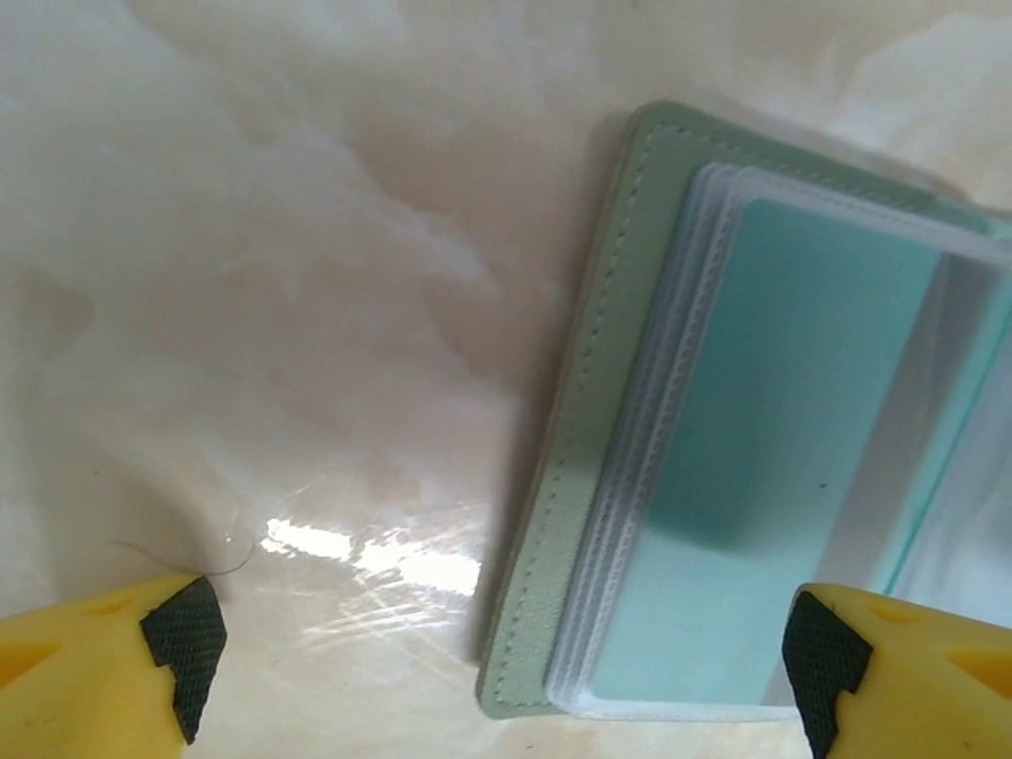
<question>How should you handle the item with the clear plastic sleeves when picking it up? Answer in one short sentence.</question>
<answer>Grip it gently by its outer cover so the thin plastic sleeves don't bend or tear.</answer>
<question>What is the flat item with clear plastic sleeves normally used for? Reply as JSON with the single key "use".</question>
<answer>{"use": "holding and protecting cards"}</answer>
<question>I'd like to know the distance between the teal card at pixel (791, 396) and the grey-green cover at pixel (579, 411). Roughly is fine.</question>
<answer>Around 35 millimetres.</answer>
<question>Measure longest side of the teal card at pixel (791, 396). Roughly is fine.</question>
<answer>Around 91 millimetres.</answer>
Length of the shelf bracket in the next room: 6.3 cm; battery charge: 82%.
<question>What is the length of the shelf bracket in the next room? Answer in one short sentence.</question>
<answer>The shelf bracket is 6.3 cm long.</answer>
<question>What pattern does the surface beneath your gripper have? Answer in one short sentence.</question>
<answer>It has a cloudy, marble-like pattern in cream and brownish tones.</answer>
